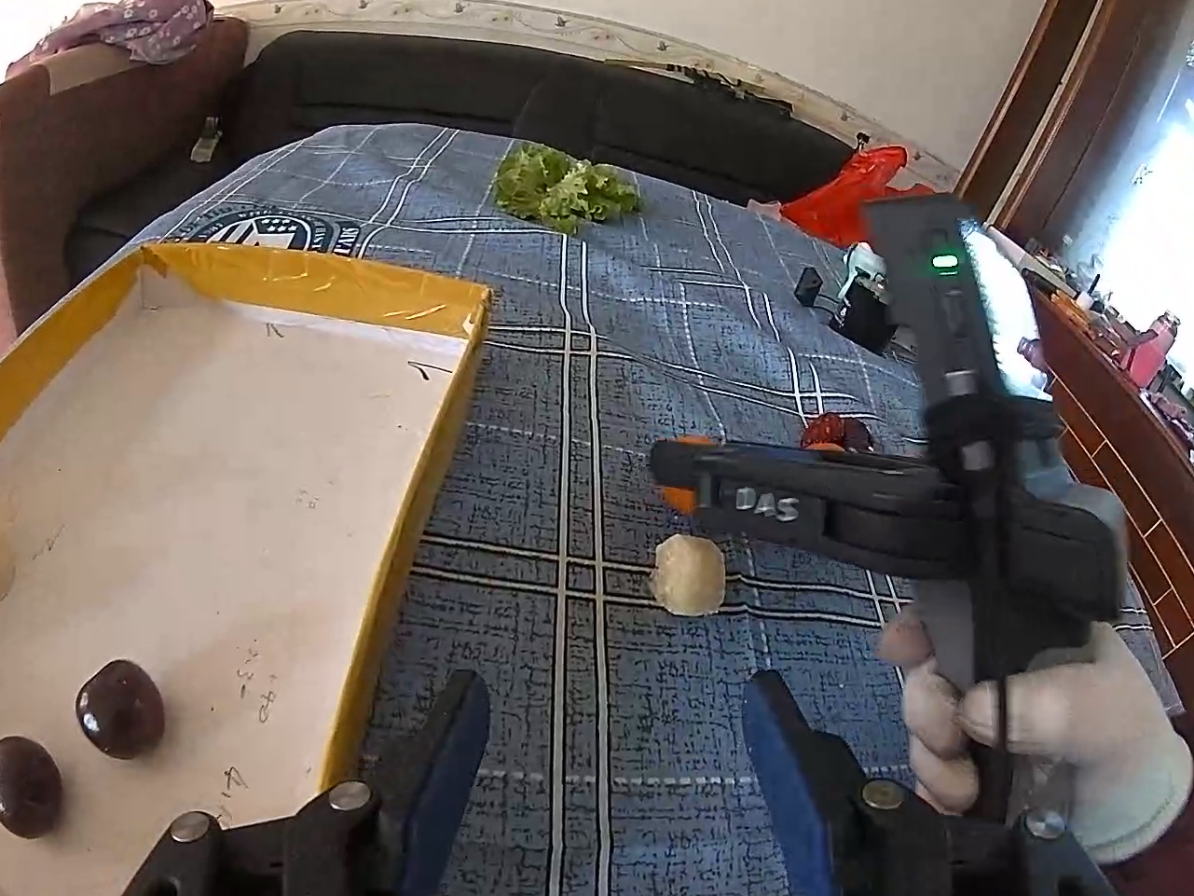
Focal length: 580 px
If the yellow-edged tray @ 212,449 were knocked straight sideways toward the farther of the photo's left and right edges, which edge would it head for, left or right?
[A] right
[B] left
A
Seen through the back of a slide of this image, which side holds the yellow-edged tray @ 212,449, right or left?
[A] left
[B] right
B
